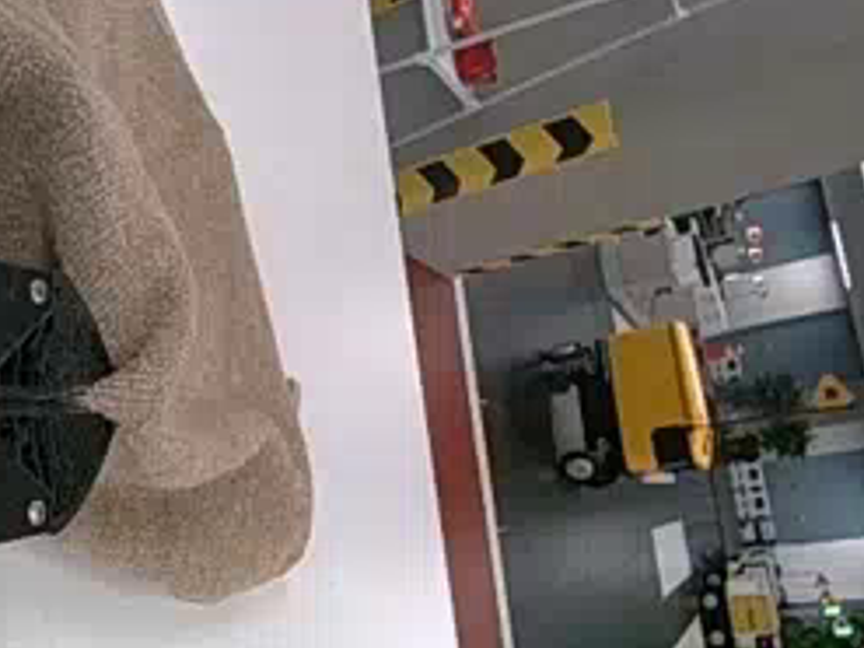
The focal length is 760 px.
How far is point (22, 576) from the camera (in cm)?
25.1
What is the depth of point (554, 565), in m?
3.671
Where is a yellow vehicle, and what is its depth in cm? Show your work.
Position in the image: (627, 387)
Endpoints: (617, 335), (640, 473)
Apparent span = sqrt((640 - 617)^2 + (473 - 335)^2) = 140 px
Physical span: about 71.5 cm
Depth = focal length * physical span / apparent span = 760 * 71.5 / 140 = 388.1 cm
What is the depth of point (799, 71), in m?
1.774
